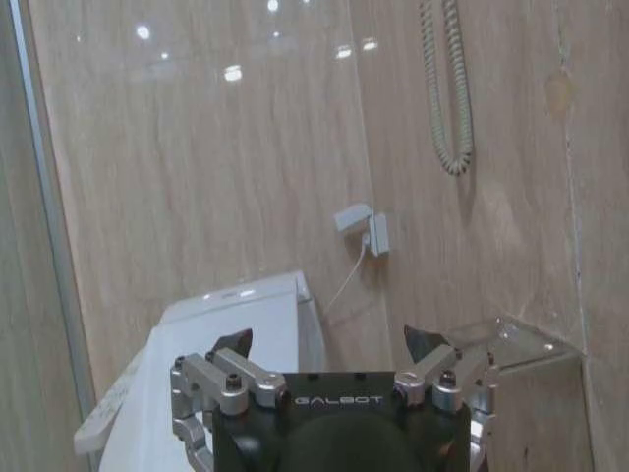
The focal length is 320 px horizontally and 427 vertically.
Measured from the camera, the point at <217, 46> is 108.4 centimetres away.
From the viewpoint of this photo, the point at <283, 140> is 109.9 centimetres away.
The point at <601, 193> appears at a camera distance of 28.5 centimetres.
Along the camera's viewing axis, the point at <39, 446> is 94.4 centimetres out.
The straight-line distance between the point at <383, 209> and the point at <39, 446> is 116.6 centimetres.
